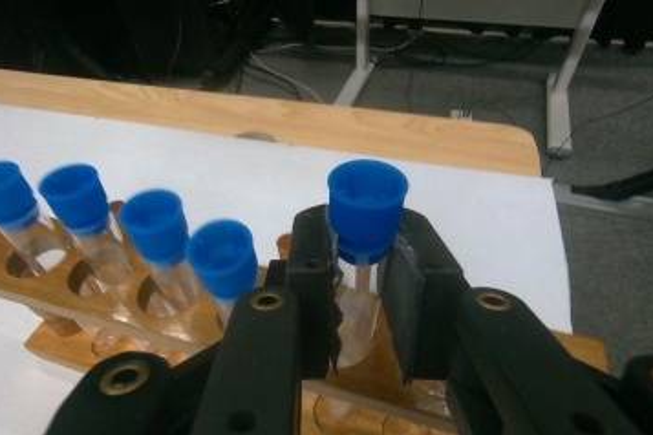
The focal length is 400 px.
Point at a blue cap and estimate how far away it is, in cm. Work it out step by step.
Pixel: (220, 247)
Edges: (198, 273), (251, 244)
Span in the image = sqrt((251 - 198)^2 + (273 - 244)^2) = 60 px
Actual span: about 1.4 cm
Depth = focal length * actual span / span in the image = 400 * 1.4 / 60 = 9.3 cm
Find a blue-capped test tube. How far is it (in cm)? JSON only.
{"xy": [375, 222], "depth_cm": 7.8}
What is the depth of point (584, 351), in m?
0.11
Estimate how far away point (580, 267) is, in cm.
99.1
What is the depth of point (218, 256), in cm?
9.9
